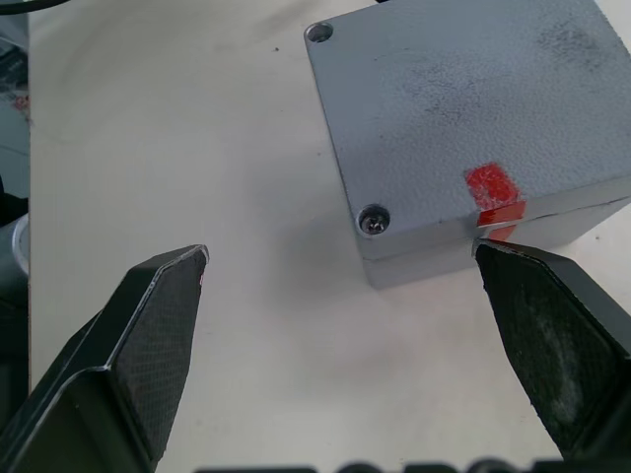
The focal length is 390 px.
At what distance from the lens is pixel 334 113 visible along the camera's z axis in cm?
10.9

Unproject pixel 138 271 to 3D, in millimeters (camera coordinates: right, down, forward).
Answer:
(-35, 7, 76)

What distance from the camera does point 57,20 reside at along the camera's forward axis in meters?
0.268

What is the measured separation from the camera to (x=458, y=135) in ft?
0.327

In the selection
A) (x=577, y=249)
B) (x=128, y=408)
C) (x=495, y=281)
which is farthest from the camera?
(x=577, y=249)

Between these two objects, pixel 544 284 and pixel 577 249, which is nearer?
pixel 544 284

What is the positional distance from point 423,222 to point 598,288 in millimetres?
37

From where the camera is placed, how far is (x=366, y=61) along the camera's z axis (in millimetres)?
113

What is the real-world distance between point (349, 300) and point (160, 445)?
9.6 cm

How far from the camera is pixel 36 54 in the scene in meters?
0.260

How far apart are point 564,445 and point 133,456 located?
7.4cm

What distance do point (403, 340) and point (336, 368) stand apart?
2.8cm

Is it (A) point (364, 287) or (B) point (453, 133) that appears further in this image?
(A) point (364, 287)

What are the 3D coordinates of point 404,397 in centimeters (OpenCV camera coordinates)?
(3.2, 5.8, 13.6)

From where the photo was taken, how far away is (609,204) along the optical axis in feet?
0.350

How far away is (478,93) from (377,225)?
1.80 inches

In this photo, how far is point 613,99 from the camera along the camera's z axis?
94mm

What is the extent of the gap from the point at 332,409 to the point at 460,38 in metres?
0.130

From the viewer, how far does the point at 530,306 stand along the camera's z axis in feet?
0.251

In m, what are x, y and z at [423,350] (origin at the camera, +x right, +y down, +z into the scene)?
(0.039, 0.042, 0.138)

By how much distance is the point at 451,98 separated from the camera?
104 mm

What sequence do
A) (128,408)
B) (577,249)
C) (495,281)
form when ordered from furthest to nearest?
(577,249) → (495,281) → (128,408)

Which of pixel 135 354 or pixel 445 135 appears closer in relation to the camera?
pixel 135 354
